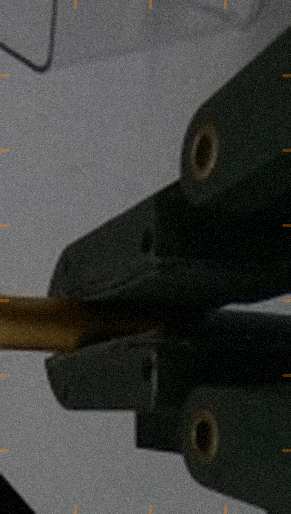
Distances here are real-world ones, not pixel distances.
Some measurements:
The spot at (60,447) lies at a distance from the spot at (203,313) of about 42.8 centimeters.
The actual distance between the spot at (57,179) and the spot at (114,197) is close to 4.9 centimeters.
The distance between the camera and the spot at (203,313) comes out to 10.1 centimeters.
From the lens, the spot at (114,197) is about 36.3 centimeters away.
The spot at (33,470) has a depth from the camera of 55.1 centimeters.
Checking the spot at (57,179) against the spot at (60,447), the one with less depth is the spot at (57,179).
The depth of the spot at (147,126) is 33.2 centimeters.
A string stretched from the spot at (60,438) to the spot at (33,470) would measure 8.2 centimeters.
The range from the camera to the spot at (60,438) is 49.3 centimeters.
